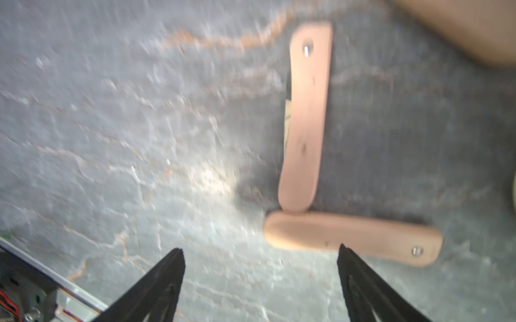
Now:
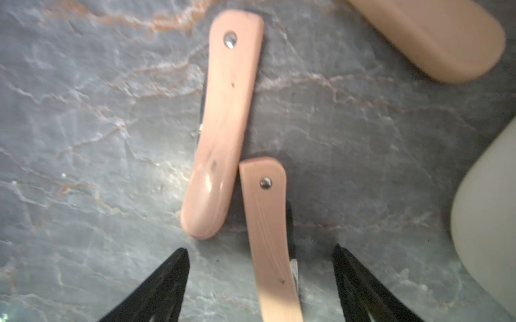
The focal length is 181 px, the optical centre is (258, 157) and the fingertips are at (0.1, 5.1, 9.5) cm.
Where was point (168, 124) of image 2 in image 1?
[250, 119]
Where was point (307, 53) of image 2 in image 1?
[367, 53]
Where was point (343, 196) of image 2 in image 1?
[401, 173]
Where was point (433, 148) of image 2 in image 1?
[490, 127]
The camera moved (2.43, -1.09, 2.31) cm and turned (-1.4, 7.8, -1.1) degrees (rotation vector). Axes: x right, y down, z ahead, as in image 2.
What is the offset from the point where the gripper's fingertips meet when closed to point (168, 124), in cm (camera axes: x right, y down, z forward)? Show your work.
Same point in image 1: (250, 119)
Lens distortion: small
With the camera's turn undone = (250, 119) rotated by (1.4, -7.8, 1.1) degrees = (226, 113)
Parallax in x = 226 − 168 = 58 px
Pixels from centre = 226 − 258 = -32 px
Depth = (focal length × move right − pixels from centre × move ahead) / parallax = (181 × 2.43 − (-32) × 2.31) / 58 = (439.83 − (-73.92)) / 58 = 513.75 / 58 = 8.9 cm
Right of the camera = (x − centre x) × depth / focal length = (168 − 258) × 8.9 / 181 = -4.4 cm
Down from the camera = (y − centre y) × depth / focal length = (124 − 157) × 8.9 / 181 = -1.6 cm
From the fingertips = (right, down, depth) − fingertips = (-4.4, -1.6, 8.9) − (0.1, 5.1, 9.5) = (-4.5, -6.7, -0.6) cm
Is that point where the fingertips would close? no
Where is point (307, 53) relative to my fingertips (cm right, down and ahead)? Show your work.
Same point in image 1: (367, 53)
Lens distortion: small
With the camera's turn undone = (367, 53) rotated by (1.4, -7.8, 1.1) degrees = (339, 56)
Parallax in x = 339 − 307 = 32 px
Pixels from centre = 339 − 258 = 81 px
Depth = (focal length × move right − pixels from centre × move ahead) / parallax = (181 × 2.43 − 81 × 2.31) / 32 = (439.83 − 187.11) / 32 = 252.72 / 32 = 7.9 cm
Right of the camera ≈ 2.2 cm
Down from the camera ≈ -4.2 cm
From the fingertips = (right, down, depth) − fingertips = (2.2, -4.2, 7.9) − (0.1, 5.1, 9.5) = (2.1, -9.3, -1.6) cm
Is that point where the fingertips would close? no
